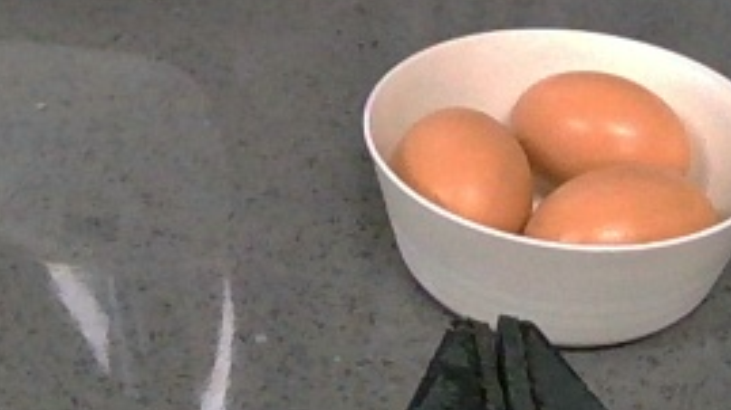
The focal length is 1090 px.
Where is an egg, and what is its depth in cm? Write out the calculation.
Location: (457, 156)
Endpoints: (408, 129), (532, 197)
Apparent span = √((532 - 408)² + (197 - 129)²) = 141 px
Real span ≈ 4.3 cm
Depth = focal length × real span / apparent span = 1090 × 4.3 / 141 = 33.2 cm
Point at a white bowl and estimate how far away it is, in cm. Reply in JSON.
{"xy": [588, 297], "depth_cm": 28.0}
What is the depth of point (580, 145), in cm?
33.1
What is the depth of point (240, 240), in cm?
34.4
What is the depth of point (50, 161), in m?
0.381
